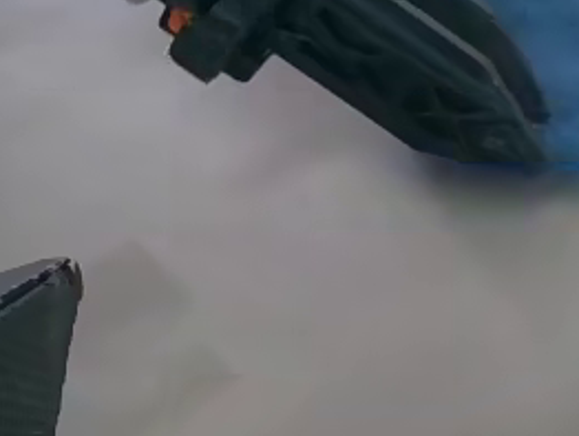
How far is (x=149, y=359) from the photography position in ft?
0.738

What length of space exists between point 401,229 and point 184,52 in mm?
76

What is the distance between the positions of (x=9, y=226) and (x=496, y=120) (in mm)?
147

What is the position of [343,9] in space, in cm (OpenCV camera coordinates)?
(1.4, -5.2, 21.6)

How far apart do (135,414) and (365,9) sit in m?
0.114

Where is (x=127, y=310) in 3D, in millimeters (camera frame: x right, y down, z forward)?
(-44, 25, 237)

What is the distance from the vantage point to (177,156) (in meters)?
0.277

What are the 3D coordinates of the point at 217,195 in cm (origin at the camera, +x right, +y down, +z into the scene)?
(-2.1, -0.7, 26.1)

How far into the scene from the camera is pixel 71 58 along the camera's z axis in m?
0.323

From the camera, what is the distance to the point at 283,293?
0.763 feet

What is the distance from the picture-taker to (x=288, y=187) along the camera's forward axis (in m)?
0.259

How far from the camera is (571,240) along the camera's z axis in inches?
8.97

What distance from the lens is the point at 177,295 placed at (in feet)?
0.781

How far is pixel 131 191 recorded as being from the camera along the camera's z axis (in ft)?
0.883

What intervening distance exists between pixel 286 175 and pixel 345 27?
0.058 meters

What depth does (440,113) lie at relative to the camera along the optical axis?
0.227 meters
